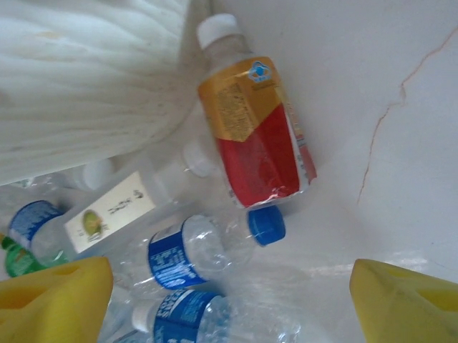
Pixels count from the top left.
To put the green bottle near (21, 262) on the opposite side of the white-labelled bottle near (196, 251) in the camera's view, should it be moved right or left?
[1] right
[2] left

1

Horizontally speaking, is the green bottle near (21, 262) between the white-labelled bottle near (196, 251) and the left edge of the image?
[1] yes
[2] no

1

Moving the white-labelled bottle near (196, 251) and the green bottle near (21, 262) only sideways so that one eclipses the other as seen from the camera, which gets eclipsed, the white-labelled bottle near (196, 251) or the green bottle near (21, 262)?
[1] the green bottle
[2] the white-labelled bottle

1

